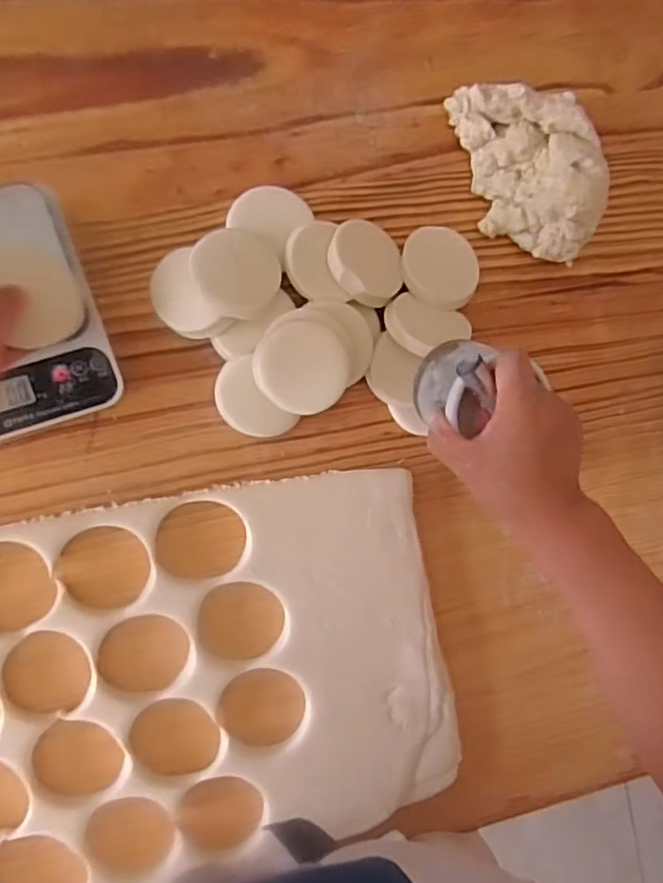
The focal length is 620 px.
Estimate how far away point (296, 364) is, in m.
0.511
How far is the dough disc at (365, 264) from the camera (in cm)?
55.1
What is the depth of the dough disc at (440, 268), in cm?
57.7
